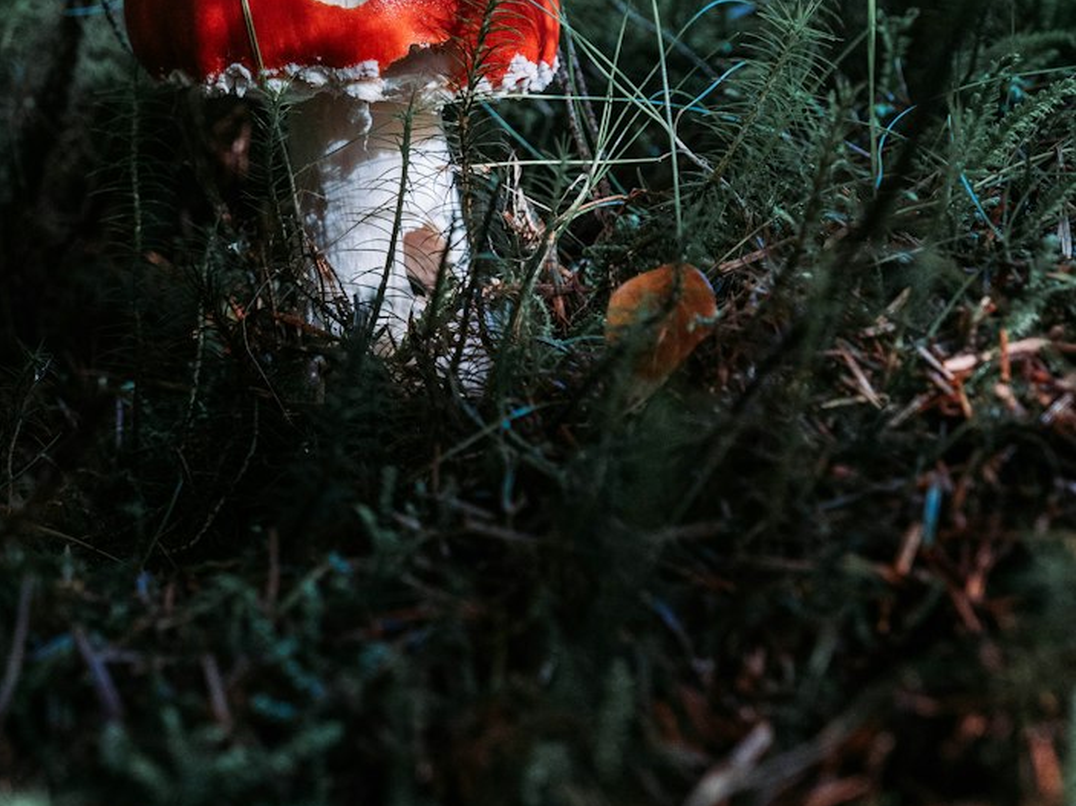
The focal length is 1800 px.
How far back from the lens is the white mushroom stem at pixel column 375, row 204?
The estimated depth of the white mushroom stem at pixel column 375, row 204 from the camera is 37.4 centimetres.

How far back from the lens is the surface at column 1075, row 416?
The estimated depth of the surface at column 1075, row 416 from the camera is 27.0 centimetres.

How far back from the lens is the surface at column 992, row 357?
The estimated depth of the surface at column 992, row 357 from the camera is 28.2 centimetres.

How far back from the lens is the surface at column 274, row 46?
The estimated depth of the surface at column 274, row 46 from the camera is 34.0 centimetres.

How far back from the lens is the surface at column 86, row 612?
The estimated depth of the surface at column 86, row 612 from the camera is 26.3 centimetres.

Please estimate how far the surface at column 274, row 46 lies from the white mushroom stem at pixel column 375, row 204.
A straight line from the surface at column 274, row 46 to the white mushroom stem at pixel column 375, row 204 would be 5.1 centimetres long.

